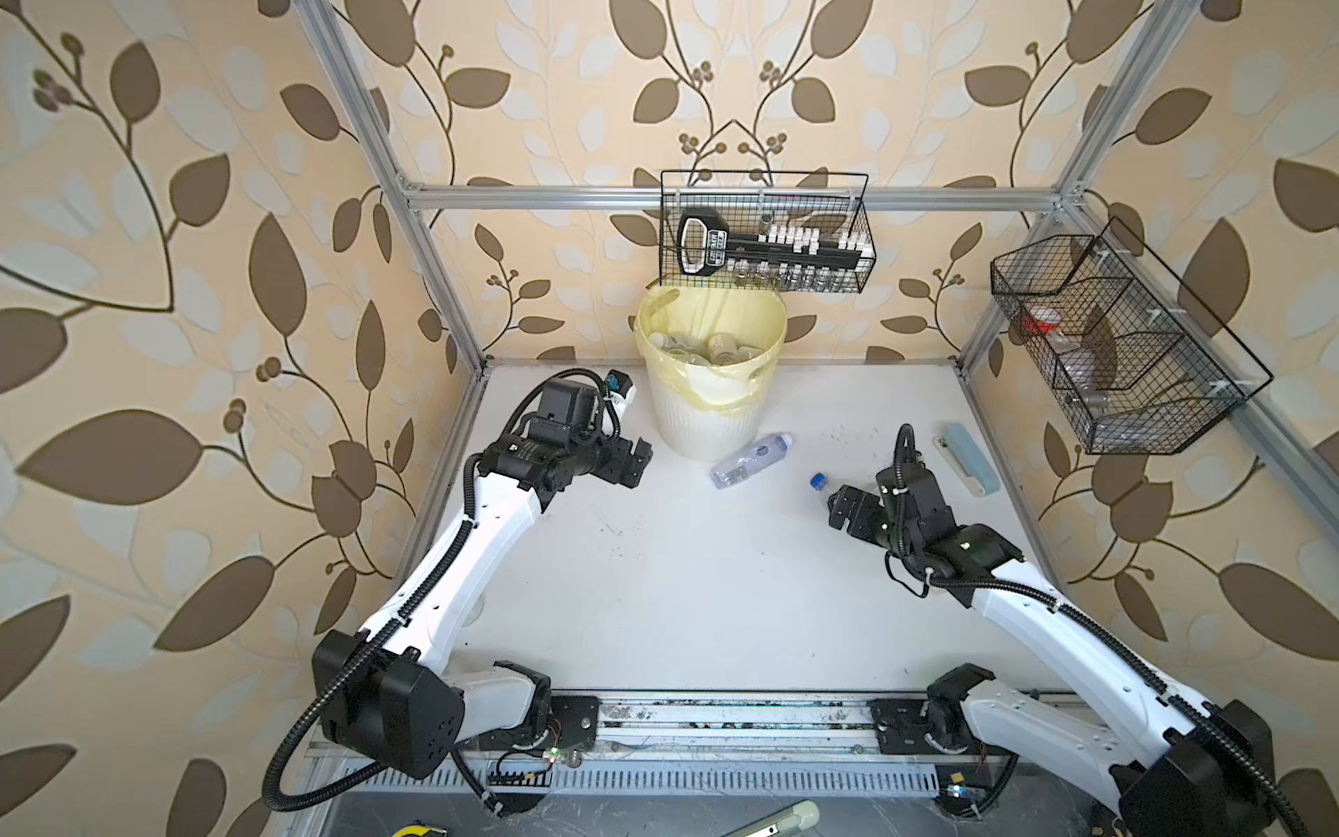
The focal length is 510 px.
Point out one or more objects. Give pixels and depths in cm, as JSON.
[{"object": "yellow bin liner bag", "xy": [716, 349], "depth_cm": 98.7}, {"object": "white ribbed trash bin", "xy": [704, 415], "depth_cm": 89.5}]
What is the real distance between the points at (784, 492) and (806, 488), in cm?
4.3
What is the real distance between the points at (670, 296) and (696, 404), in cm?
23.3
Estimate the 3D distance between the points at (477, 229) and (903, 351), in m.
0.984
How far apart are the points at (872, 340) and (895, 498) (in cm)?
67.7
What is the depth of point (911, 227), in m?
0.985
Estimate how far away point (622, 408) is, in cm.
71.2
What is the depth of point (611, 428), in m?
0.669
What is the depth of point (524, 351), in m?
1.246
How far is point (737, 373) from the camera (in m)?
0.819
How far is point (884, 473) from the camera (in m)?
0.658
